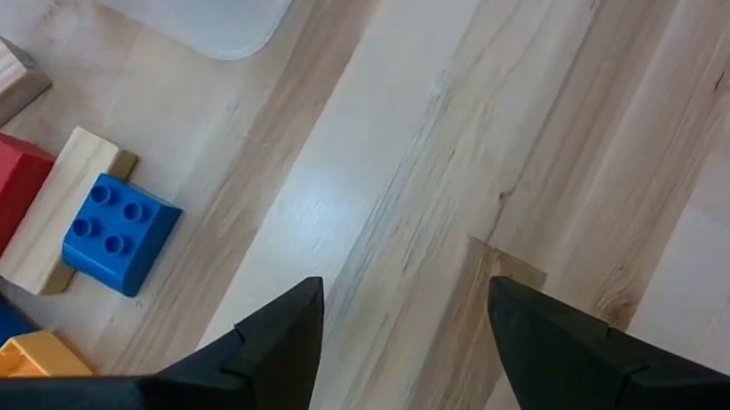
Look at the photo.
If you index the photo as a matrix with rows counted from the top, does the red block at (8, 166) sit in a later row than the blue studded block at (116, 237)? no
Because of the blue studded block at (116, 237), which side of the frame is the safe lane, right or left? right
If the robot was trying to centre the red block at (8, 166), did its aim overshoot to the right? yes
